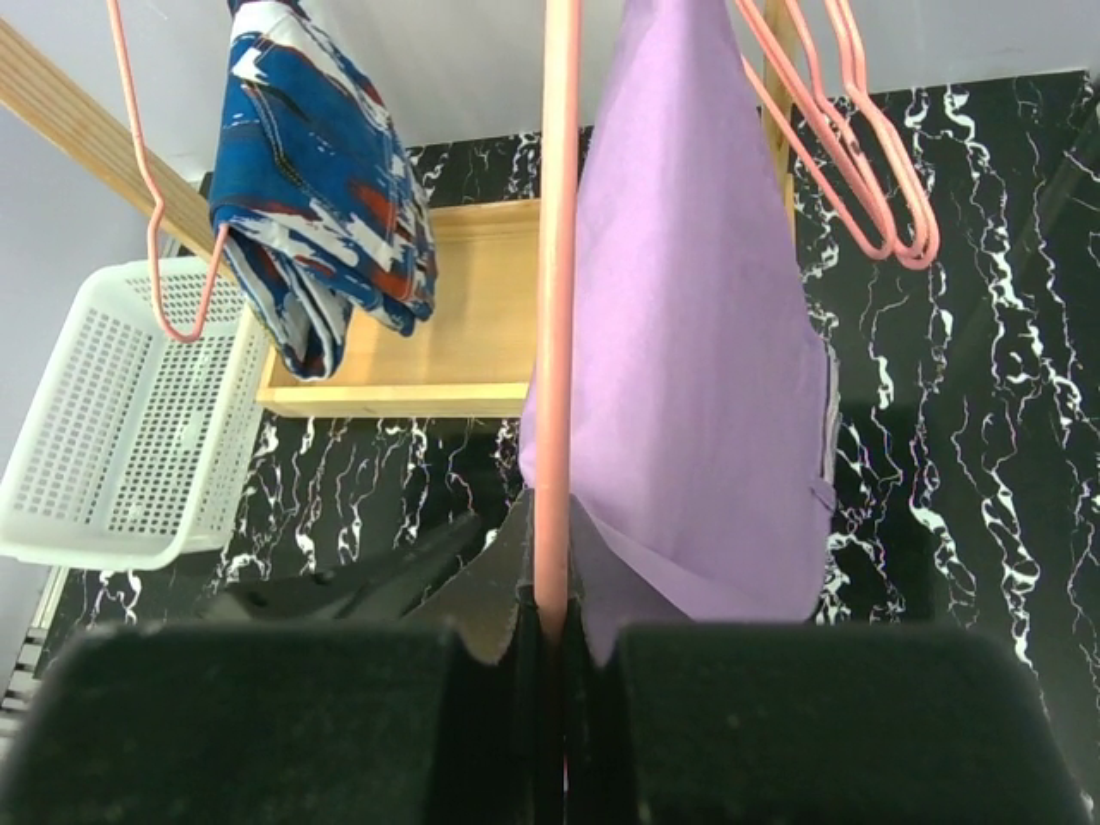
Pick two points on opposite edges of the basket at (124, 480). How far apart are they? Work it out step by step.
Real size ≈ 25.7 cm
Edge pixels: (35, 399), (252, 451)
Apparent size = √((252 - 35)² + (451 - 399)²) = 223 px
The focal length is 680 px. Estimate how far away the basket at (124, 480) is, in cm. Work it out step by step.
Distance from the camera = focal length · real size / apparent size = 680 · 25.7 / 223 = 78.4 cm
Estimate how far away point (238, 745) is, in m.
0.030
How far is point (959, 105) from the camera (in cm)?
69.6
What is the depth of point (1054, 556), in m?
0.531
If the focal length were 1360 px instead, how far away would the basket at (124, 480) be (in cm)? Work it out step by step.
Distance from the camera = focal length · real size / apparent size = 1360 · 25.7 / 223 = 156.7 cm
